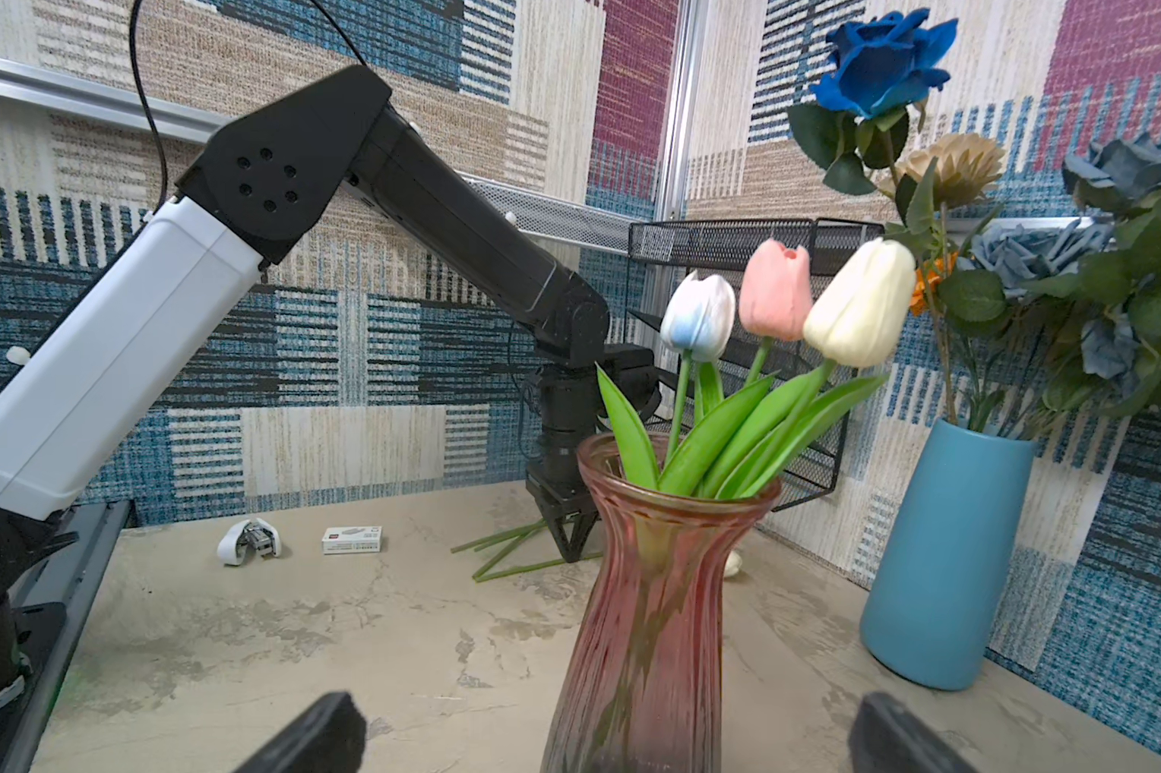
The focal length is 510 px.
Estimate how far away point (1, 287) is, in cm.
51.0
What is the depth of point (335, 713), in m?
0.088
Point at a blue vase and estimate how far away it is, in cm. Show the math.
Position in the image: (931, 607)
Edge pixels: (910, 679), (982, 434)
Apparent size = sqrt((982 - 910)^2 + (679 - 434)^2) = 255 px
Real size: about 21.0 cm
Distance from the camera = focal length * real size / apparent size = 510 * 21.0 / 255 = 42.0 cm
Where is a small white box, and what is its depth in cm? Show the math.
Position in the image: (343, 538)
Edge pixels: (322, 540), (380, 538)
Apparent size = sqrt((380 - 322)^2 + (540 - 538)^2) = 58 px
Real size: about 6.0 cm
Distance from the camera = focal length * real size / apparent size = 510 * 6.0 / 58 = 52.8 cm
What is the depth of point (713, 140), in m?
0.817
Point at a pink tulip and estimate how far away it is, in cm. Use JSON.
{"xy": [774, 285], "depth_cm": 24.5}
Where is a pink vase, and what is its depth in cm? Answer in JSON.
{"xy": [632, 753], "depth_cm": 25.2}
